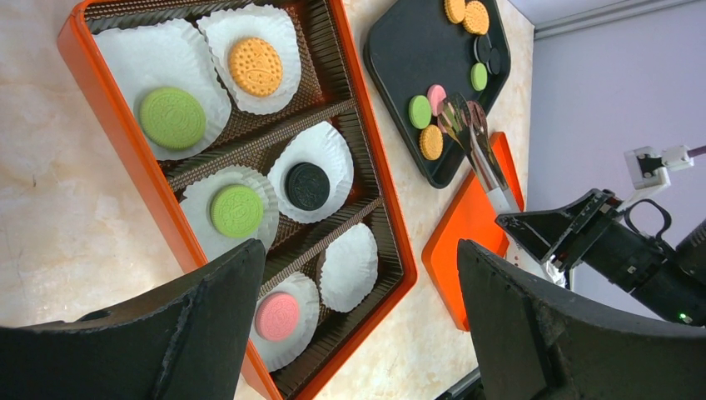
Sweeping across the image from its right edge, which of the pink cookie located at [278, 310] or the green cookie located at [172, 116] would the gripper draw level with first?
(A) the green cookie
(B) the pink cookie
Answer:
(B)
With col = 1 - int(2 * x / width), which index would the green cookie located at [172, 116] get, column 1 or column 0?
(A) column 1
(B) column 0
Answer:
(A)
